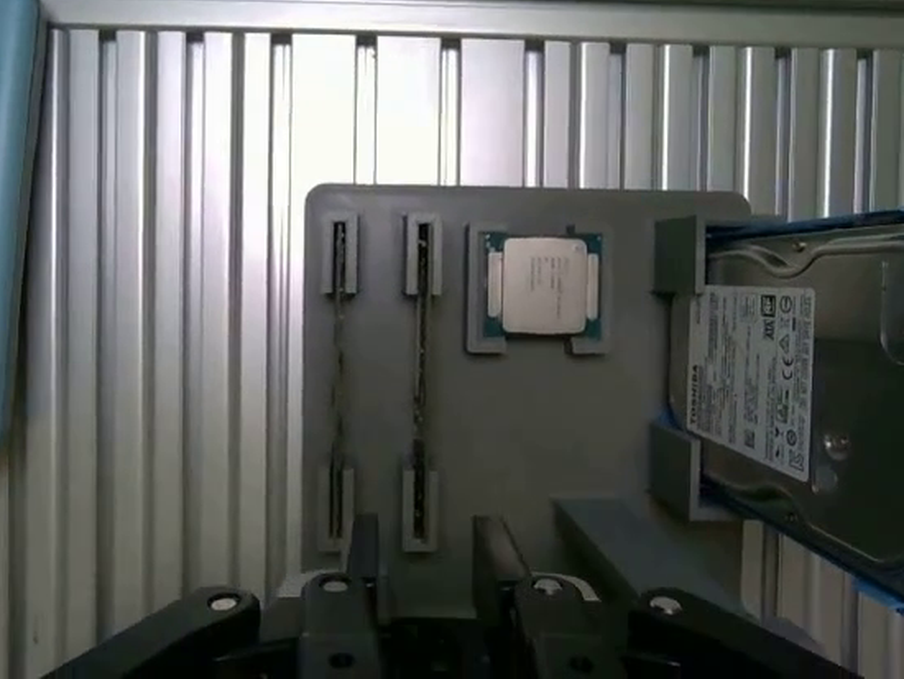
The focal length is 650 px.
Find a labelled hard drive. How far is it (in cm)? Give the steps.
Location: (789, 341)
Edge pixels: (787, 224), (787, 531)
Apparent size = 531 - 224 = 307 px
Actual size: about 10.5 cm
Depth = focal length * actual size / apparent size = 650 * 10.5 / 307 = 22.2 cm
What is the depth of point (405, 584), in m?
0.297
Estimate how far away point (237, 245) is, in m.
0.303
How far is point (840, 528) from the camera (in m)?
0.189
